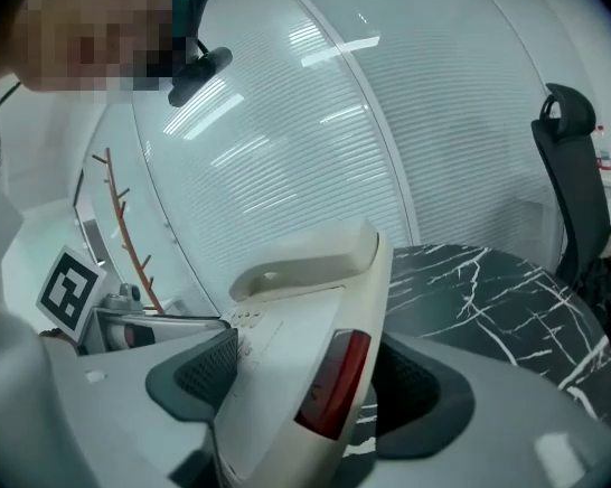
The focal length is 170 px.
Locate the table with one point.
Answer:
(486, 296)

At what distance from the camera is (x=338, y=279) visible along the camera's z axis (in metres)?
0.09

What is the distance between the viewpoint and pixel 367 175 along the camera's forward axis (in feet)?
1.81

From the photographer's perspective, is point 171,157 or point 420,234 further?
point 171,157

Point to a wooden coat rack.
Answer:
(123,227)

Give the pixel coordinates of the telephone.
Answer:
(285,340)

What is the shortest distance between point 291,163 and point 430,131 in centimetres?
51.4

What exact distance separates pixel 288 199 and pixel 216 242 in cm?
42.2

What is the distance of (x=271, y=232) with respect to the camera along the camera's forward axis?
0.70m

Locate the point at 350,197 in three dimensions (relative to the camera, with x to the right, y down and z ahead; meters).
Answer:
(0.163, -0.169, 0.591)

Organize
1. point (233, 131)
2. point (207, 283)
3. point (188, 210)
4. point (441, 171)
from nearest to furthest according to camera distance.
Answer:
point (441, 171)
point (233, 131)
point (188, 210)
point (207, 283)

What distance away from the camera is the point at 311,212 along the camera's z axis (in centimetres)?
63.8

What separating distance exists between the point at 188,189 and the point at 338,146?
2.287ft

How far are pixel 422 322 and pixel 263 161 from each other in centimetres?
69.2

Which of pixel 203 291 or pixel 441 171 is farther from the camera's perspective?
pixel 203 291

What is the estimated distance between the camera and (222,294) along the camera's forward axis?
88.7 centimetres

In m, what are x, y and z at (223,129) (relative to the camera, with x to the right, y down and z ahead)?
(-0.336, -0.475, 0.588)

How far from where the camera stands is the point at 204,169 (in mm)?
660

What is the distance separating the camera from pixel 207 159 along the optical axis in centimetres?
64.2

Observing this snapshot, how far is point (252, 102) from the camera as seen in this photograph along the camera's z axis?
0.54 m
